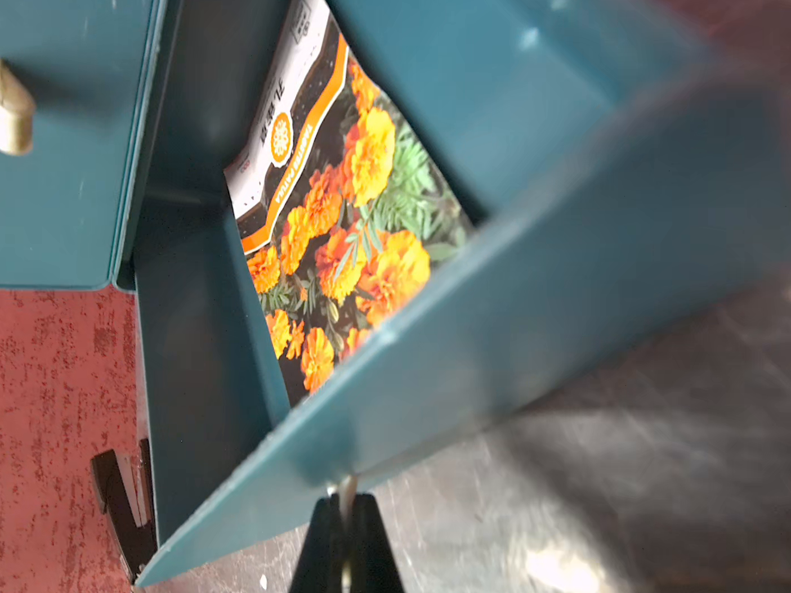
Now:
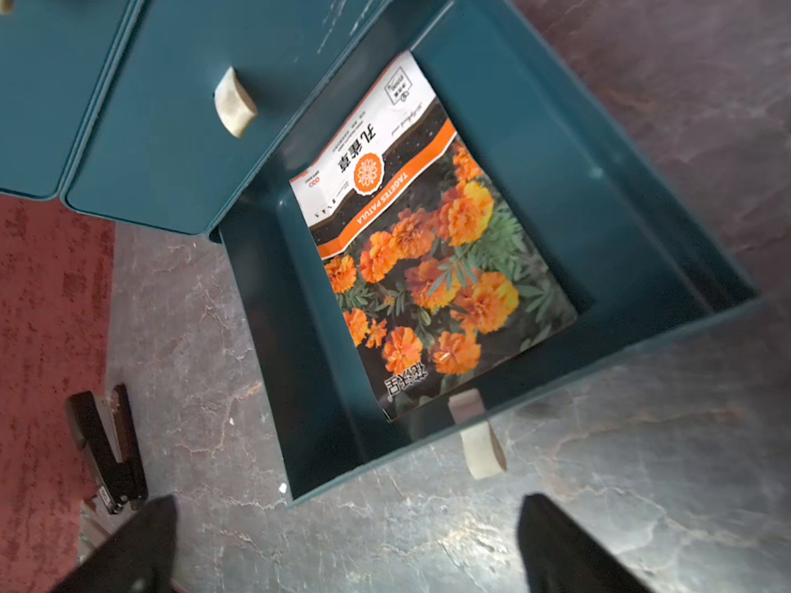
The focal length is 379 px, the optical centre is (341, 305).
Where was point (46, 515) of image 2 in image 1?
[96, 573]
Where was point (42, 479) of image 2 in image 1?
[90, 538]
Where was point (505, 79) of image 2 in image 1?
out of view
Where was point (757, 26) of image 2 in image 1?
out of view
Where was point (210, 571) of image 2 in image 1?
out of view
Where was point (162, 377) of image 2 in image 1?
hidden
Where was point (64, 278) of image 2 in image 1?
[95, 334]
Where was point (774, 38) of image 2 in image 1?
out of view
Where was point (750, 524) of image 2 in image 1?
out of view
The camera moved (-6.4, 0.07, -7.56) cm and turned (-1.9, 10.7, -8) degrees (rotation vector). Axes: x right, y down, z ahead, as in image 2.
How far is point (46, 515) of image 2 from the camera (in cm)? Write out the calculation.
Match in image 1: (96, 573)
Lens distortion: small, but non-square pixels can throw off triangulation
Depth ≈ 55.8 cm
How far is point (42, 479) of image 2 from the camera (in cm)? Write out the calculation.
Match in image 1: (90, 538)
Lens distortion: small, but non-square pixels can throw off triangulation
Depth ≈ 55.9 cm
